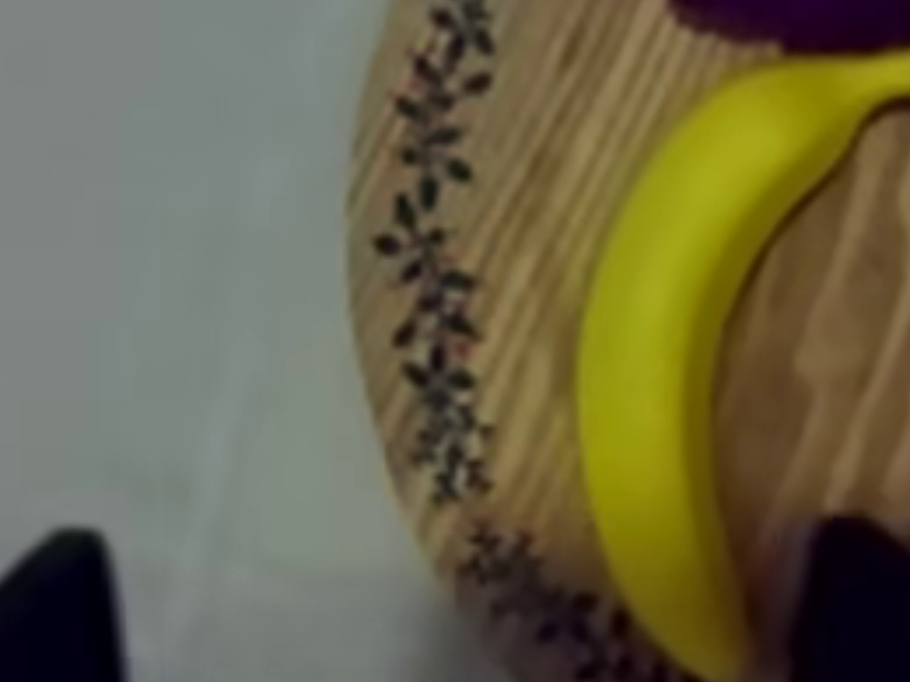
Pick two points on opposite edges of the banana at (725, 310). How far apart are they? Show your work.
Actual size ~ 13.7 cm
Edges: (627, 608), (808, 59)
Size in the image = sqrt((808 - 627)**2 + (608 - 59)**2) = 578 px
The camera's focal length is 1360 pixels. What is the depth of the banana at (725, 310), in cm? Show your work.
Distance from the camera = focal length * actual size / size in the image = 1360 * 13.7 / 578 = 32.2 cm
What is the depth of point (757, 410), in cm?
33.4
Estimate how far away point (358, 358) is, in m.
0.362
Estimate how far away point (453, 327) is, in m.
0.355
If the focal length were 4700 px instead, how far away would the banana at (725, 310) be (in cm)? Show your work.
Distance from the camera = focal length * actual size / size in the image = 4700 * 13.7 / 578 = 111.4 cm
